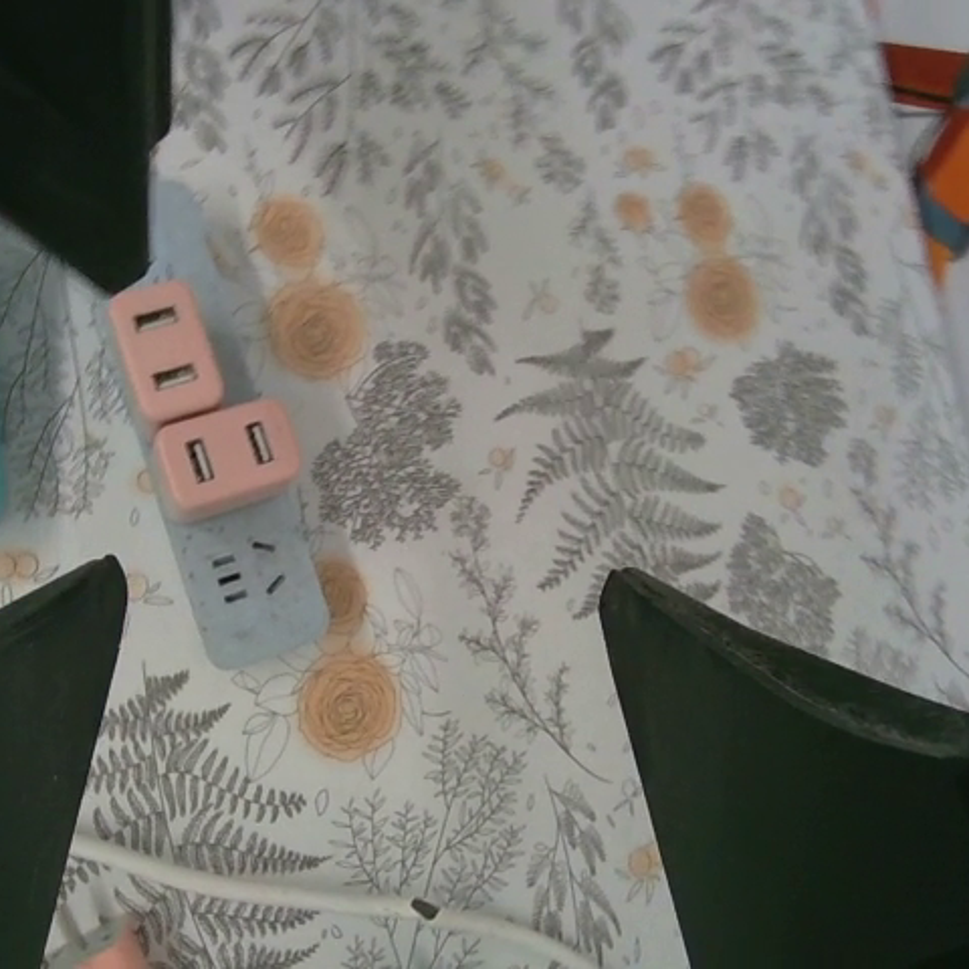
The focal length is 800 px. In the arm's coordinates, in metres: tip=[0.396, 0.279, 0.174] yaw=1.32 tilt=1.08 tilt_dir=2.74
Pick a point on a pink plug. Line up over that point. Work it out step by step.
Pink plug: at (172, 372)
Spot straight below the gripper: (265, 604)
Gap right in the picture ≈ -0.036 m
Gap up in the picture ≈ 0.066 m
Picture right, in the arm's axes = (cos(yaw), sin(yaw)) = (cos(1.32), sin(1.32)) = (0.248, 0.969)
Picture up, in the arm's axes = (-sin(yaw), cos(yaw)) = (-0.969, 0.248)
Move = gap right * picture right + gap up * picture up = -0.036 * (0.248, 0.969) + 0.066 * (-0.969, 0.248) = (-0.073, -0.019) m
Goal = tip + move = (0.396, 0.279) + (-0.073, -0.019) = (0.323, 0.260) m
Distance to move = sqrt((-0.073)^2 + (-0.019)^2) = 0.075 m
Lined up before the move (within 0.02 m)? 0.075 >= 0.02, so no
